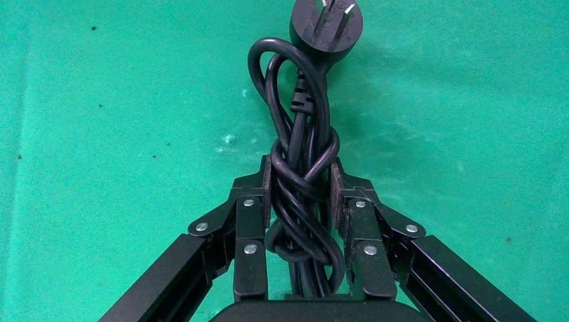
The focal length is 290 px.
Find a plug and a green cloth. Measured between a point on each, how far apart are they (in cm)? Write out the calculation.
Plug: pixel (327, 20), depth ≈ 13.3 cm
Green cloth: pixel (137, 125), depth ≈ 18.9 cm
Offset across the image ≈ 12.2 cm
Depth offset = 18.9 - 13.3 = 5.6 cm
Total distance = sqrt(offset across the image^2 + depth offset^2) = sqrt(12.2^2 + 5.6^2) = 13.4 cm
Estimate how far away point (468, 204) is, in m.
0.179
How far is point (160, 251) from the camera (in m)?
0.201
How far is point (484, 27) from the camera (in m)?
0.164
